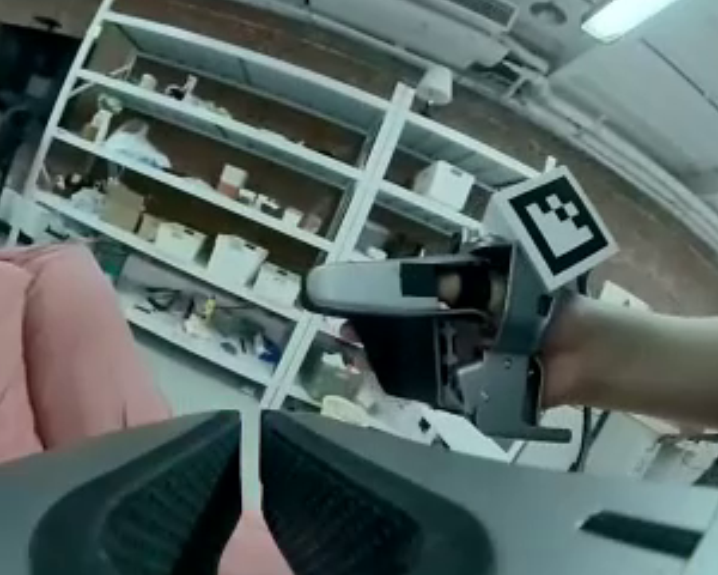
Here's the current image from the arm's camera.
Question: camera to the spot at pixel column 539, row 140 distance pls
Measure in meters.
Answer: ~3.31 metres

Question: whats closer to the camera the spot at pixel column 240, row 389 or the spot at pixel column 484, row 415
Answer: the spot at pixel column 484, row 415

Question: the depth at the spot at pixel column 441, row 13 in meters?
Answer: ~2.26 metres

Question: What is the depth value of the spot at pixel column 159, row 140 in meters?
Answer: ~2.65 metres

Question: Calculate the distance from the spot at pixel column 274, row 331 to the spot at pixel column 441, row 13. Measure in meters.
Answer: ~2.80 metres

Question: At what distance from the camera does the spot at pixel column 274, row 331 appear in meters?
Answer: ~2.96 metres

Question: Would you say the spot at pixel column 271, row 360 sits under 5 metres away from the camera?
Answer: yes

